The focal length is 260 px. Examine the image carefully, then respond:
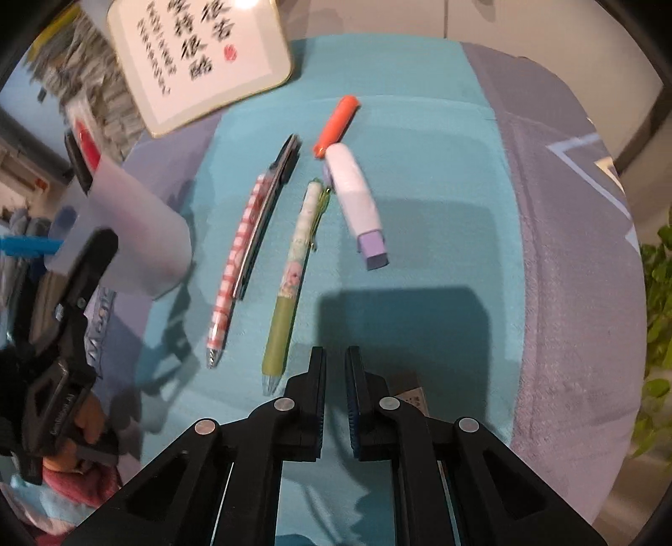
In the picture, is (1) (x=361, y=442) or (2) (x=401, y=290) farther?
(2) (x=401, y=290)

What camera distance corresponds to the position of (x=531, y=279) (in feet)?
0.388

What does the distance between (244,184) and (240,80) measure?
0.135m

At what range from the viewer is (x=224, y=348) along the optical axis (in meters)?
0.142

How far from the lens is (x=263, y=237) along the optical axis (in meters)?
0.156

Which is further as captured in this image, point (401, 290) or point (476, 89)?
point (476, 89)

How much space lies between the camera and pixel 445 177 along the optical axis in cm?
14.3

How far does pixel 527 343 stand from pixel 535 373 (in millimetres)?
18

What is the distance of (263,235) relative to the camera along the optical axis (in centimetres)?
15.7

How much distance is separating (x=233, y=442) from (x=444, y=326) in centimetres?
10.9

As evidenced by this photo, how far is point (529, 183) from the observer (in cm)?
13.1

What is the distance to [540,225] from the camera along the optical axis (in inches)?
4.88

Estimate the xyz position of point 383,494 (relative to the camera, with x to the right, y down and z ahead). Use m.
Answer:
(0.026, 0.111, 0.104)

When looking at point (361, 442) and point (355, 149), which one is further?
point (355, 149)

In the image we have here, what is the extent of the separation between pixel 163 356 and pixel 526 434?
23.5 centimetres

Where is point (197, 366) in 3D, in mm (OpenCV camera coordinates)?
(-87, 50, 142)

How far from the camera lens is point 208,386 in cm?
13.7
